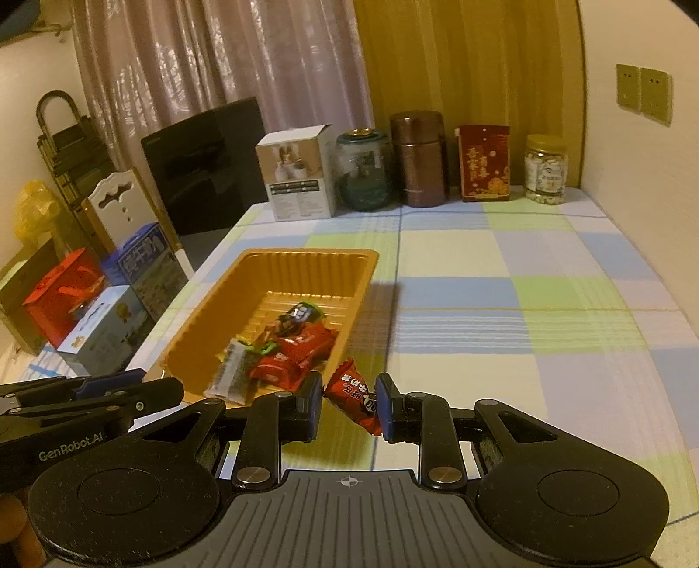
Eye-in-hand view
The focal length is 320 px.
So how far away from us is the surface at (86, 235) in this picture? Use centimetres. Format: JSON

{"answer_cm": 150}

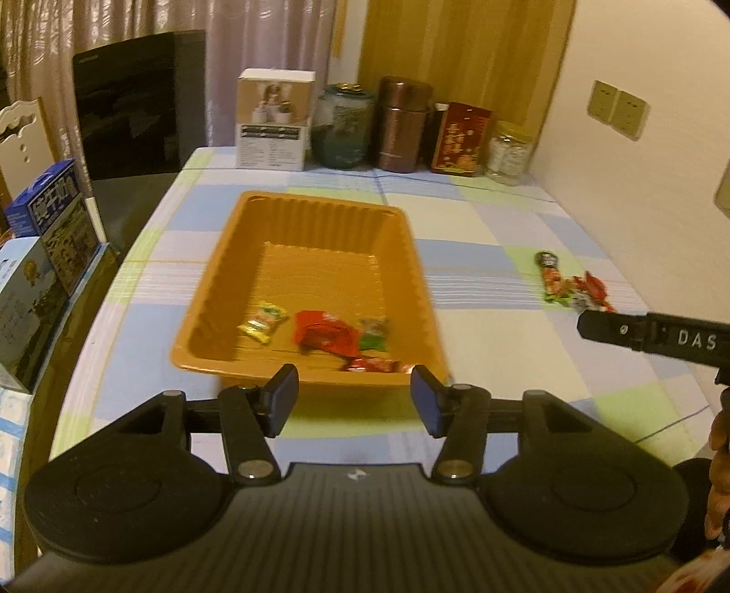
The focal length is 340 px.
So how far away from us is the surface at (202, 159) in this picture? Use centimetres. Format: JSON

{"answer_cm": 62}

